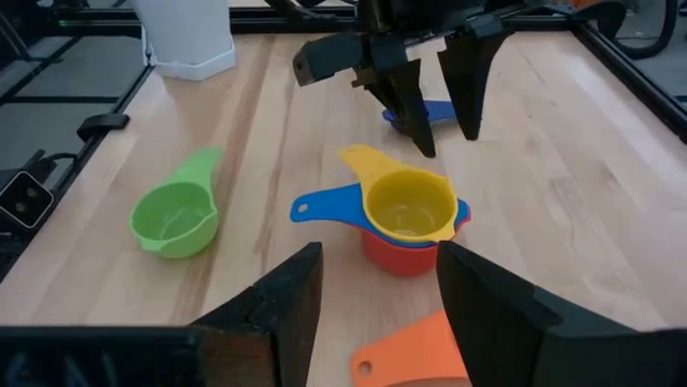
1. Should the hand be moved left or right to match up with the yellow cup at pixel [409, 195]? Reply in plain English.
With the gripper as reference, the yellow cup at pixel [409, 195] sits to the right.
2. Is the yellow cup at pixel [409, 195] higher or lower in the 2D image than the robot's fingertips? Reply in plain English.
In the 2D image, the yellow cup at pixel [409, 195] appears higher than the robot's fingertips.
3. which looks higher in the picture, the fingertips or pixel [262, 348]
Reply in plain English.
In the picture, the fingertips appear higher than pixel [262, 348].
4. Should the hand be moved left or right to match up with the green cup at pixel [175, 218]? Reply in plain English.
With the gripper as reference, the green cup at pixel [175, 218] sits to the left.
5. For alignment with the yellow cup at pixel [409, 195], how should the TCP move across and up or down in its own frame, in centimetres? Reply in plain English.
Aligning the claw with the yellow cup at pixel [409, 195] in gripper coordinates takes 4.6 cm right and 5.3 cm down.
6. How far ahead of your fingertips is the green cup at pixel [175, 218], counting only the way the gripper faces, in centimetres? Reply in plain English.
The gripper's remaining advance to be level with the green cup at pixel [175, 218] is 21.1 cm.
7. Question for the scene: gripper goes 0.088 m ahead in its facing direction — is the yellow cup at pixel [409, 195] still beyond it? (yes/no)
yes
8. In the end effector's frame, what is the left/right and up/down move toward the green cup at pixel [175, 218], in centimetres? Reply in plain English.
In the end effector's frame, pointing the fingers straight at the green cup at pixel [175, 218] calls for a shift of 17.7 cm left and 8.5 cm down.
